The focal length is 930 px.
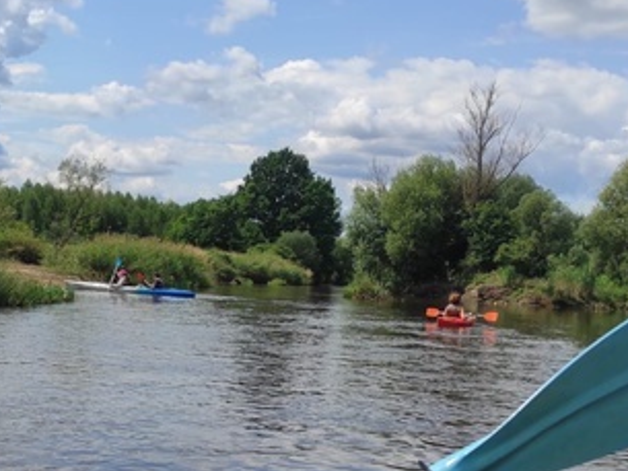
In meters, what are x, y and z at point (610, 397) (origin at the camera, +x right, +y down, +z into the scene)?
(0.81, 0.45, 2.59)

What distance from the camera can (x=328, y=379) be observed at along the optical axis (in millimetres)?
12181

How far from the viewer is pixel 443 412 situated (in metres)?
10.0

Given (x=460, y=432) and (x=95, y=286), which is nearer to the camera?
(x=460, y=432)

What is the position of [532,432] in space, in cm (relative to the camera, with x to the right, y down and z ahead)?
(58, 53, 248)

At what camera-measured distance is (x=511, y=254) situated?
4437 cm

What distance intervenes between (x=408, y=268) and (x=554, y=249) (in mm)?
6913

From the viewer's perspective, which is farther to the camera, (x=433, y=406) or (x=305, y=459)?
(x=433, y=406)

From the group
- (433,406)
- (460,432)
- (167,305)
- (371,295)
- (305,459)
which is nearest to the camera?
(305,459)

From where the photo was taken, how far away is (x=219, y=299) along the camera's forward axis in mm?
32024

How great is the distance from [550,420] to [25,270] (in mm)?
27754

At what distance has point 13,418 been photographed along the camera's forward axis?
7.95 m

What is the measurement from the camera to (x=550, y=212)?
152ft

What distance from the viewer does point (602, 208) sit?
40.2 meters

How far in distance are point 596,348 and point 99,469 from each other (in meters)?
4.62

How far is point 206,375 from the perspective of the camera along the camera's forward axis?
457 inches

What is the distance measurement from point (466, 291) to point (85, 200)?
23.5 m

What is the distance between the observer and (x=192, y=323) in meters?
19.6

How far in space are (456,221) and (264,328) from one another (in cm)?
2842

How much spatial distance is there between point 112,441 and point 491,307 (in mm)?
33525

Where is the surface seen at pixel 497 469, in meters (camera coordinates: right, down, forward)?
(0.47, 0.61, 2.40)

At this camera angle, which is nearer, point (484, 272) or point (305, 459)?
point (305, 459)

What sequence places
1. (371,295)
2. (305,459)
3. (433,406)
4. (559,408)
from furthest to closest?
(371,295) → (433,406) → (305,459) → (559,408)
